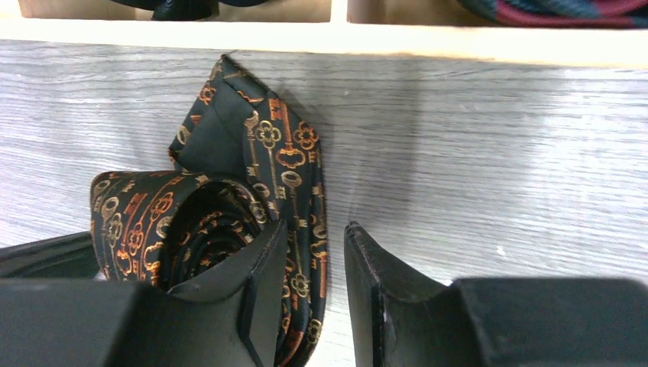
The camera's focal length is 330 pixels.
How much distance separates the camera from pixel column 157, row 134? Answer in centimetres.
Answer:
Approximately 16.8 cm.
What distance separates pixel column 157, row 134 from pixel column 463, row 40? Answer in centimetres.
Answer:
Approximately 15.1 cm.
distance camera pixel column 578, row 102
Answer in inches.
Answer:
Approximately 4.1 in.
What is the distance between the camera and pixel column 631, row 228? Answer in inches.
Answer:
Approximately 4.4 in.
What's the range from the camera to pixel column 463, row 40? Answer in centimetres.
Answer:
Approximately 6.6 cm.
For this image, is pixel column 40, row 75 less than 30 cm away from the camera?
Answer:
Yes.
